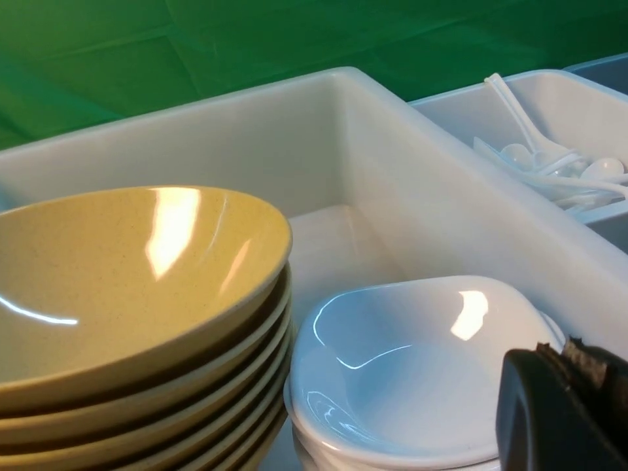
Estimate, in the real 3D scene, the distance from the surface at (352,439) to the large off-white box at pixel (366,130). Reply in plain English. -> The vector from the surface at (352,439) to the large off-white box at pixel (366,130) has a length of 0.36 m.
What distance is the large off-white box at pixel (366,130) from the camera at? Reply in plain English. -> The camera sees the large off-white box at pixel (366,130) at a depth of 0.57 m.
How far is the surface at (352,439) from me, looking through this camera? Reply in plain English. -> In camera coordinates, the surface at (352,439) has a depth of 0.26 m.
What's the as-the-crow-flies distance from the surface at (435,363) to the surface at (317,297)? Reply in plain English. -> Measured point to point, the surface at (435,363) and the surface at (317,297) are 0.23 m apart.
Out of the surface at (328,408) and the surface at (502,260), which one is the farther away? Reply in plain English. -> Ranking the surface at (328,408) and the surface at (502,260) by depth, the farther comes out as the surface at (502,260).
